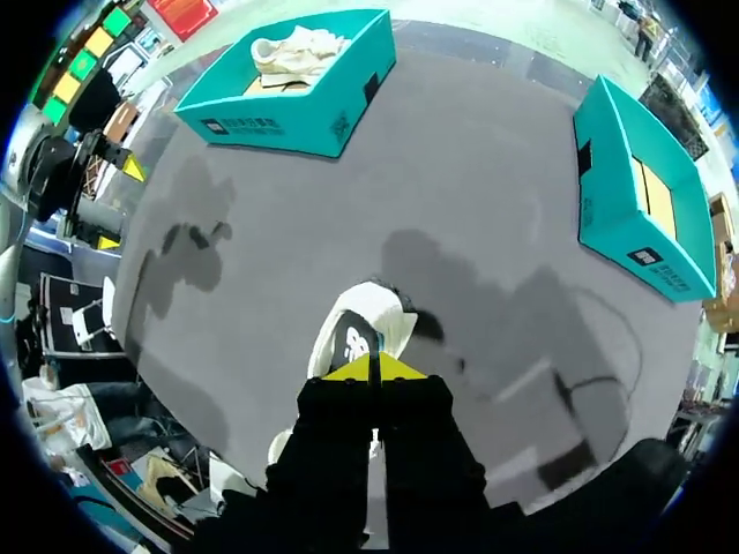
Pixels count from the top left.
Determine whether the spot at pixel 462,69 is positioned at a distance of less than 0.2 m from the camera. No
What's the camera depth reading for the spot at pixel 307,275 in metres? 0.332
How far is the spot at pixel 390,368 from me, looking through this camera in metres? 0.095
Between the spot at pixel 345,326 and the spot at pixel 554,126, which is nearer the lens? spot at pixel 345,326
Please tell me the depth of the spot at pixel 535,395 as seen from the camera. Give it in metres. 0.253
